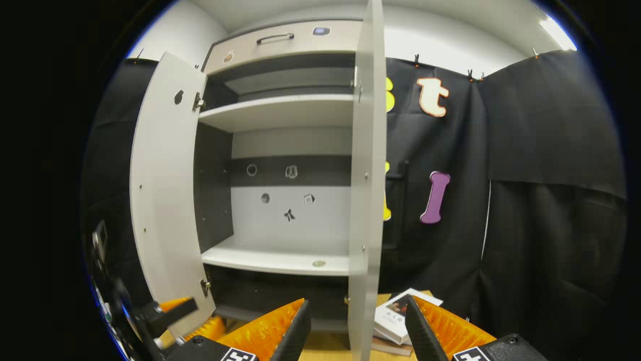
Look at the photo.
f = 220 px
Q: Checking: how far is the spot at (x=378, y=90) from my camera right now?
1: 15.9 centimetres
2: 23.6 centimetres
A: 2: 23.6 centimetres
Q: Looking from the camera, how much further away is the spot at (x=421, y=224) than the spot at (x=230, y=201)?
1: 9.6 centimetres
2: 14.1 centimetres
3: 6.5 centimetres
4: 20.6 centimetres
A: 4: 20.6 centimetres
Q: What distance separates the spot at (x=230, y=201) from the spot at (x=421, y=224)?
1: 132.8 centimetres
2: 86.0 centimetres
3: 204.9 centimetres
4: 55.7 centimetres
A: 2: 86.0 centimetres
